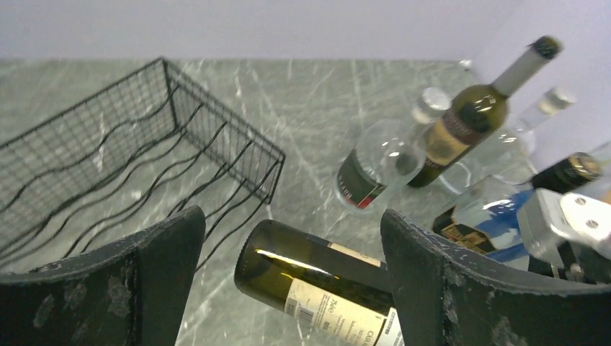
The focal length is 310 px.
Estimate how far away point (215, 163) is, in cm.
49.2
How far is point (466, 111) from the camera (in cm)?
42.0
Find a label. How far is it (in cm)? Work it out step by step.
Location: (362, 189)
Edges: (341, 164), (372, 201)
Size in the image = sqrt((372 - 341)^2 + (201 - 164)^2) = 48 px
Actual size ≈ 7.0 cm
Depth = focal length * actual size / size in the image = 310 * 7.0 / 48 = 45.2 cm
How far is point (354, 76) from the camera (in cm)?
68.0
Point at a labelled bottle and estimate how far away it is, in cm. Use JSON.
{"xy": [476, 223], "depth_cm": 34.7}
